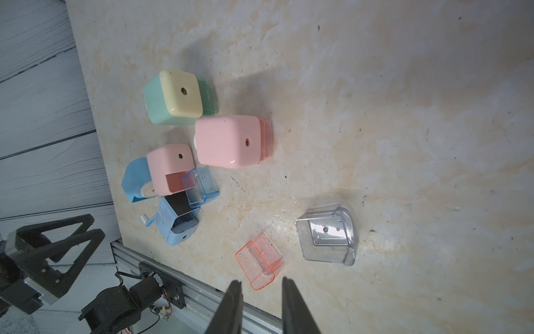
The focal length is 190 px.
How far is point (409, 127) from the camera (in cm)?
17.5
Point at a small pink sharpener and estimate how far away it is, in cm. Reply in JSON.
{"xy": [171, 162], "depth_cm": 30.8}
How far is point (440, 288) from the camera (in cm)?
18.7
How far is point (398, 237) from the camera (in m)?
0.20
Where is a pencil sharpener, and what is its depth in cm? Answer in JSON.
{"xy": [180, 98], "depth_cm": 23.7}
